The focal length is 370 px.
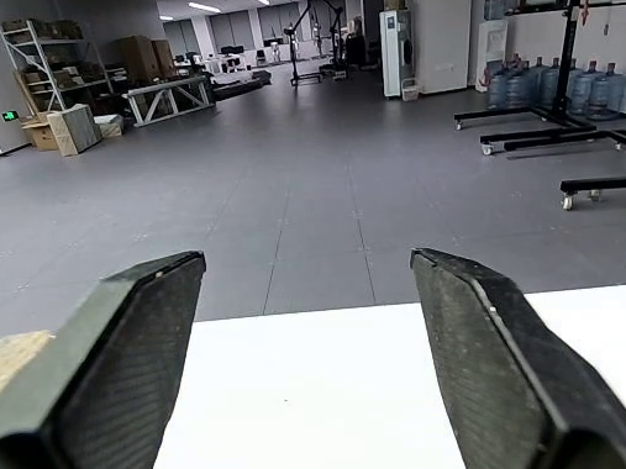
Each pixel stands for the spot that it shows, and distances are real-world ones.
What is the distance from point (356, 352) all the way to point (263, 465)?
0.144 meters

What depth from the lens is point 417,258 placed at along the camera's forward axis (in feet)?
0.323

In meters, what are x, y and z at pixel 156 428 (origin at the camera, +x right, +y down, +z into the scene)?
(-0.031, 0.038, 0.072)

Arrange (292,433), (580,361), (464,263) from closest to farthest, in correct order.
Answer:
1. (580,361)
2. (464,263)
3. (292,433)

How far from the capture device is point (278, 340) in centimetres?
43.0

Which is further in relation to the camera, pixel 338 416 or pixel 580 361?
pixel 338 416

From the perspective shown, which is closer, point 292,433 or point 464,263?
point 464,263

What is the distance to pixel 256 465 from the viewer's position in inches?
12.05

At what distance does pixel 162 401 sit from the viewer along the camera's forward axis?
0.074 meters

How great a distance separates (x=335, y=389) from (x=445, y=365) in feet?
0.999

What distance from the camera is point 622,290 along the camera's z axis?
425 millimetres

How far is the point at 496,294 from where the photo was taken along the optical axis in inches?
2.69

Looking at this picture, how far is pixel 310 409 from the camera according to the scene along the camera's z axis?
347 mm

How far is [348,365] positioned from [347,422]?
64mm

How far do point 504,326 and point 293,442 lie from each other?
311 mm

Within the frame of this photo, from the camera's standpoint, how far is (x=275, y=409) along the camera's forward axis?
13.85 inches

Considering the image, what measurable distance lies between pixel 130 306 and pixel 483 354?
6.2 cm

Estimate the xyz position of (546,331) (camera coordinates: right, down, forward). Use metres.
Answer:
(0.037, 0.016, 0.061)

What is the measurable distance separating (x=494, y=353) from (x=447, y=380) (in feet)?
0.074

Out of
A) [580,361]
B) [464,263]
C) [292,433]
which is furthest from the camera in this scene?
[292,433]

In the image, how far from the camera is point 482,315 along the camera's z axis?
0.218 feet

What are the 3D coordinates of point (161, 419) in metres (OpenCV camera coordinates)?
(-0.031, 0.037, 0.074)

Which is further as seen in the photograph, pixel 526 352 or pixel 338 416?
pixel 338 416
